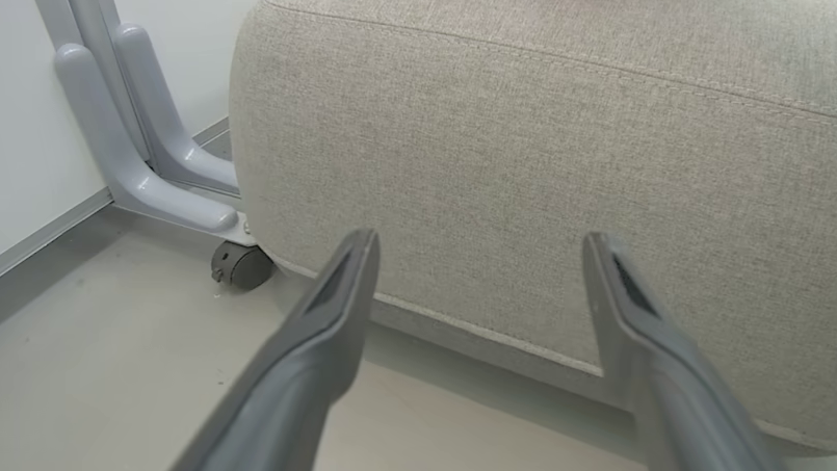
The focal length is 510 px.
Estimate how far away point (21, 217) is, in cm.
46.6
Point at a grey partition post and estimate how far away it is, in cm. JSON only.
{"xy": [131, 132], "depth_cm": 53.9}
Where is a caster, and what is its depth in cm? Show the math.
Pixel: (240, 265)
Edge pixels: (211, 262), (272, 274)
Apparent span = sqrt((272 - 211)**2 + (274 - 262)**2) = 62 px
Real span ~ 6.2 cm
Distance = focal length * real span / apparent span = 510 * 6.2 / 62 = 51.0 cm
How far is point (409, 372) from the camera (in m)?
0.47
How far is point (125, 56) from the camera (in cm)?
51.1
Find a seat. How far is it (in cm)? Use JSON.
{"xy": [632, 132], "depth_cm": 27.1}
